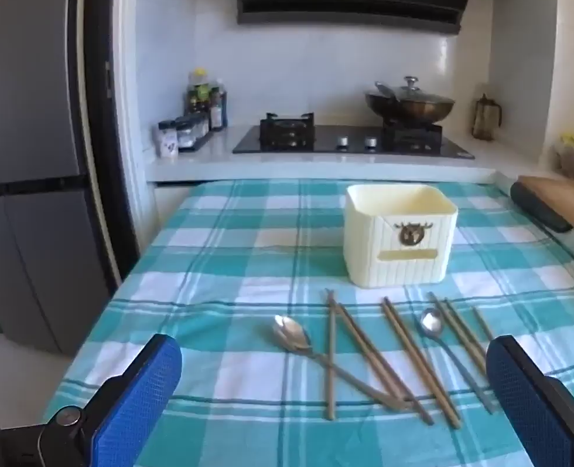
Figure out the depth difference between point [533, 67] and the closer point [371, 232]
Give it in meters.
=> About 0.441 m
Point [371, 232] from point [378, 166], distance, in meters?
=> About 0.494 m
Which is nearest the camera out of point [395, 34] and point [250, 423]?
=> Point [250, 423]
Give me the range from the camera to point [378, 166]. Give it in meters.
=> About 0.943 m
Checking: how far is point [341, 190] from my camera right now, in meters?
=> About 0.908 m
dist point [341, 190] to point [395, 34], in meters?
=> About 0.842 m
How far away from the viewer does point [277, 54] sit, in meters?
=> About 1.343 m
